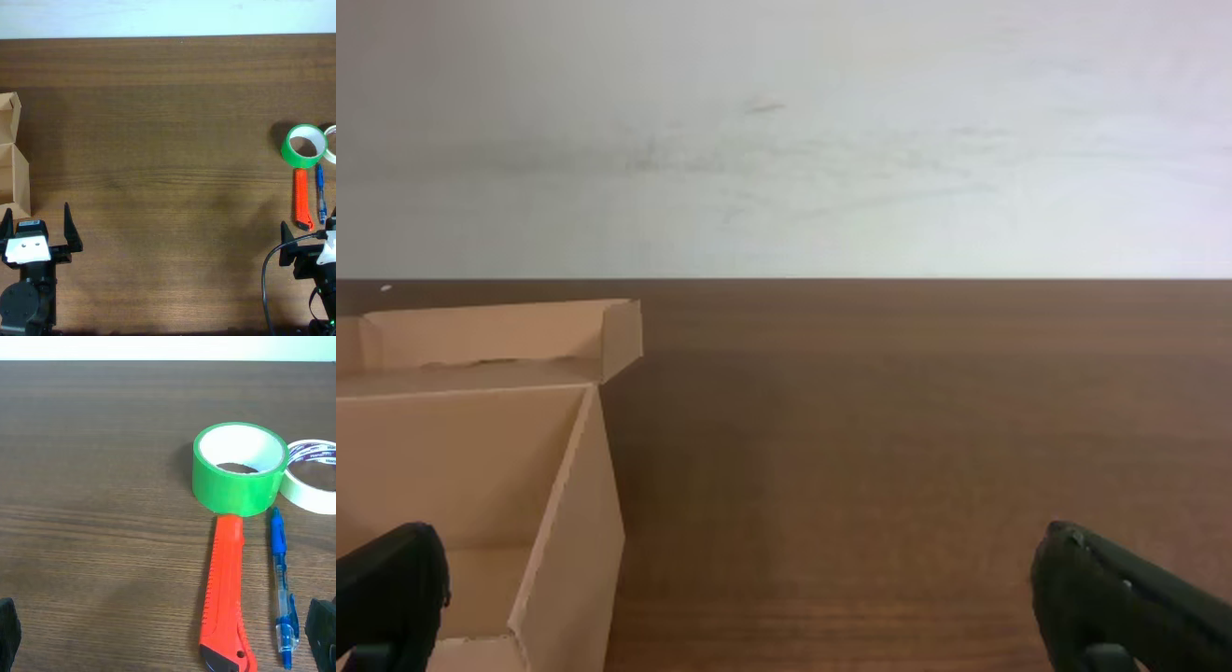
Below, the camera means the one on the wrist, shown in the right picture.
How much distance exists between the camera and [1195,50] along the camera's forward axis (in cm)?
53.0

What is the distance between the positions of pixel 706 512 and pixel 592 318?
0.16 metres

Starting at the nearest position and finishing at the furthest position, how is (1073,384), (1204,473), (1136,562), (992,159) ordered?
(1136,562)
(1204,473)
(1073,384)
(992,159)

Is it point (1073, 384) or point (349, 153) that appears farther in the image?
point (349, 153)

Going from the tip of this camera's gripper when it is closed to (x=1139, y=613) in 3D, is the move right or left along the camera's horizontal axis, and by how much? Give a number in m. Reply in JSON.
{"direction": "right", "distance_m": 0.049}

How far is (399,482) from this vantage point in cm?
29.4

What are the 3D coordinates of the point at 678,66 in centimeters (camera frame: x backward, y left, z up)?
(-55.1, 9.7, 24.8)

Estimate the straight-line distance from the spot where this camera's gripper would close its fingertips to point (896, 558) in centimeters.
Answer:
24.4

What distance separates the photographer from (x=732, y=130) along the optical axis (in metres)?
0.58

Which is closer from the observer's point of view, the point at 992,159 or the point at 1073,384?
the point at 1073,384

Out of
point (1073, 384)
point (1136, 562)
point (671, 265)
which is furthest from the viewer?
point (671, 265)

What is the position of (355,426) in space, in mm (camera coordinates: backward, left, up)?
(-277, 206, -43)

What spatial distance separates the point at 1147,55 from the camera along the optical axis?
0.53 meters

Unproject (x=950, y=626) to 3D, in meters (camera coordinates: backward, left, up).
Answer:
(-0.281, -0.076, -0.133)

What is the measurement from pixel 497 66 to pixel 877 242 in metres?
0.41

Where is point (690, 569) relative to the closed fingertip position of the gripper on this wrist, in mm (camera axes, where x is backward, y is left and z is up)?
(-214, 42, -87)

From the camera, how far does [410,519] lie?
30.5cm

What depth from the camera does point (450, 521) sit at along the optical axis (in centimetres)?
30.8

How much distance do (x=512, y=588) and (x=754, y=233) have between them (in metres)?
0.41

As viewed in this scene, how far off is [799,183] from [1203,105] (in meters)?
0.36

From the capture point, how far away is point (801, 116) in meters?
0.57

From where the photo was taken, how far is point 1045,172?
0.58 meters

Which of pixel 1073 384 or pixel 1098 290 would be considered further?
pixel 1098 290

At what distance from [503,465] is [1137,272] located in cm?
60.6

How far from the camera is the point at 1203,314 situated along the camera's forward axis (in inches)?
21.58

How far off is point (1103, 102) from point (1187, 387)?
26.5cm

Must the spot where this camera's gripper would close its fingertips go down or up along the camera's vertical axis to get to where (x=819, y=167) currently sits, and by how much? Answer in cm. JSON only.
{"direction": "up", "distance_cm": 19.7}
